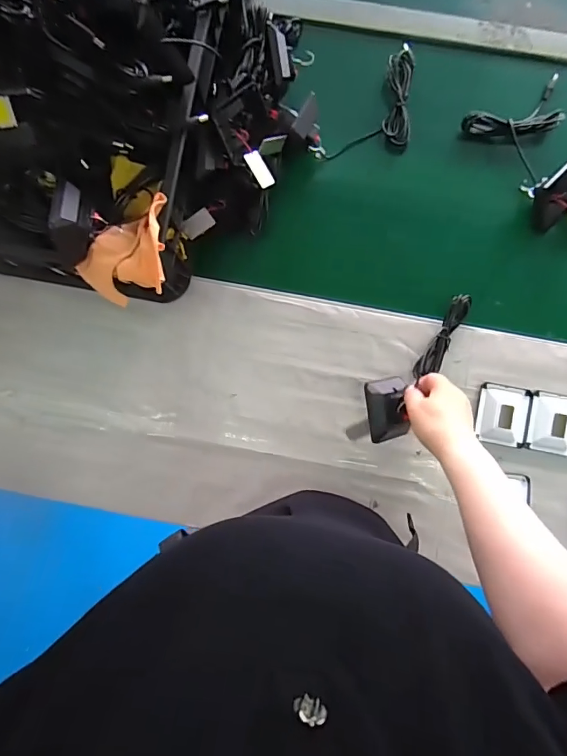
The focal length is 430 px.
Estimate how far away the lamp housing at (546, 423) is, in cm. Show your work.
Edges: (546, 392), (546, 452)
True span ~ 8.0 cm
Span in pixels = 452 - 392 = 60 px
Depth = focal length * true span / span in pixels = 430 * 8.0 / 60 = 57.3 cm
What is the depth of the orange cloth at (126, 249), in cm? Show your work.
Edges: (158, 192), (159, 294)
True span ~ 11.2 cm
Span in pixels = sqrt((159 - 158)**2 + (294 - 192)**2) = 102 px
Depth = focal length * true span / span in pixels = 430 * 11.2 / 102 = 47.2 cm
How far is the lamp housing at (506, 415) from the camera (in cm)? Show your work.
Edges: (507, 386), (496, 444)
True span ~ 7.9 cm
Span in pixels = sqrt((507 - 496)**2 + (444 - 386)**2) = 59 px
Depth = focal length * true span / span in pixels = 430 * 7.9 / 59 = 57.6 cm
